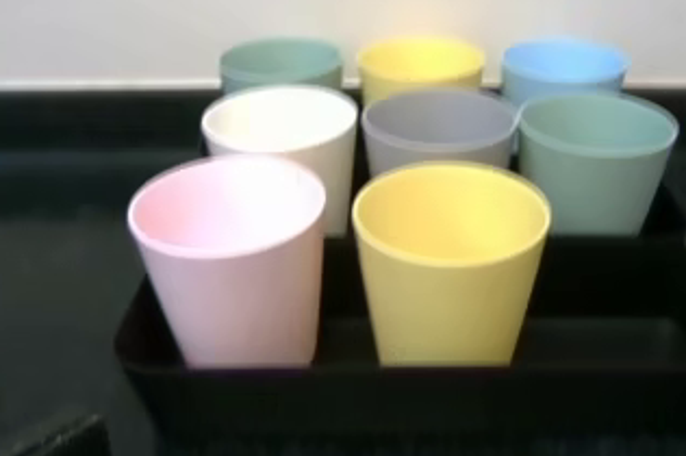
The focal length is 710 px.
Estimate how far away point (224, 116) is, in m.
0.36
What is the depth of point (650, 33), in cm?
47.3
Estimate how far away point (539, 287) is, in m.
0.34
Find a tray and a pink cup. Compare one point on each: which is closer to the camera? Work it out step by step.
Tray: at (446, 389), depth ≈ 27.0 cm
Pink cup: at (231, 259), depth ≈ 24.3 cm
Depths: 24.3 < 27.0
Closer: pink cup
